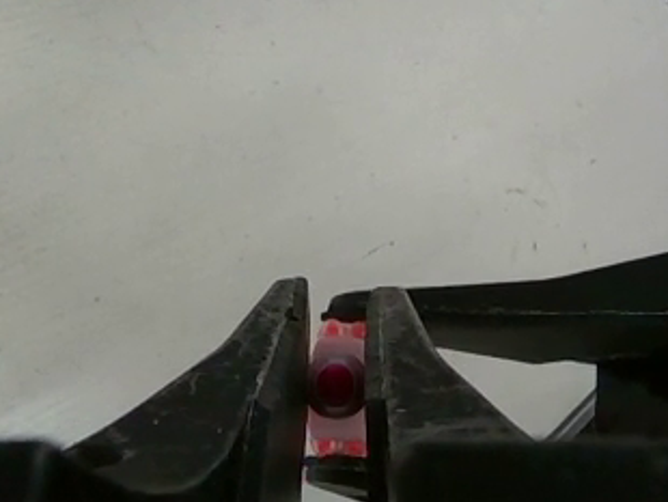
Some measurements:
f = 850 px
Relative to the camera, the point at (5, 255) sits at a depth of 298 millimeters.
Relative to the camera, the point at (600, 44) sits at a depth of 541 millimeters.
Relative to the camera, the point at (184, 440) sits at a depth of 81 millimeters.
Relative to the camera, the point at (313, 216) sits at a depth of 387 millimeters.
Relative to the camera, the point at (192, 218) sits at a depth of 346 millimeters.
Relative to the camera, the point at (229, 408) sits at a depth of 91 millimeters.
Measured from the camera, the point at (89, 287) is 317 millimeters away.
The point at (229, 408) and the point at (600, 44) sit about 510 millimeters from each other.
